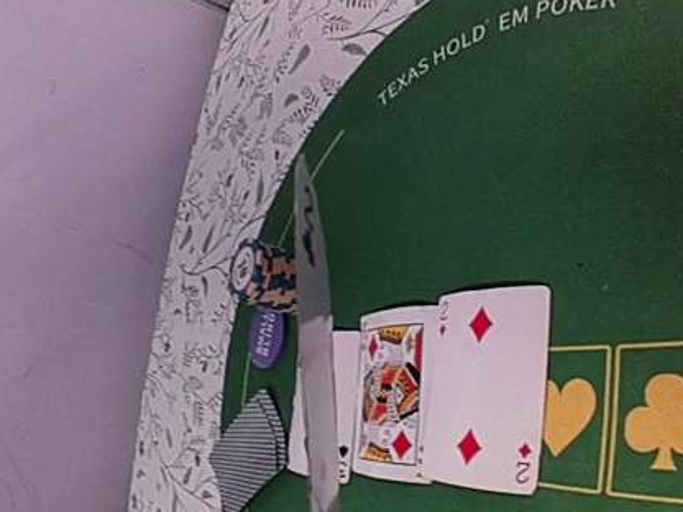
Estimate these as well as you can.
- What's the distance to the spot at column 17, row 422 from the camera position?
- It's about 55.2 centimetres away.
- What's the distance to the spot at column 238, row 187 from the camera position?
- It's about 48.6 centimetres away.
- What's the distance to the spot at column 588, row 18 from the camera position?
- It's about 22.5 centimetres away.
